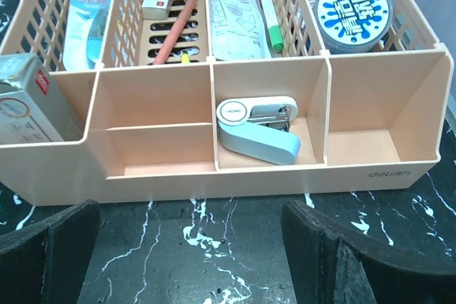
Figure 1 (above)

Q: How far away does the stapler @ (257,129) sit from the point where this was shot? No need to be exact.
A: about 231 mm
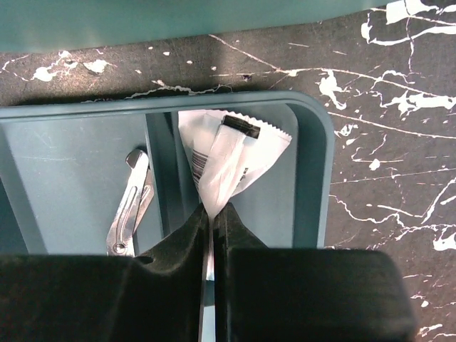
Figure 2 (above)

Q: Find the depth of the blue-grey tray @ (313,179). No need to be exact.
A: about 135 mm
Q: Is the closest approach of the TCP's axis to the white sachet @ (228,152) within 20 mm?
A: no
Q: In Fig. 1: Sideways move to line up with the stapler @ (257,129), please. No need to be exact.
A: right: 48 mm
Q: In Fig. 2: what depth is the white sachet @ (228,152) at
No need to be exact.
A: about 125 mm
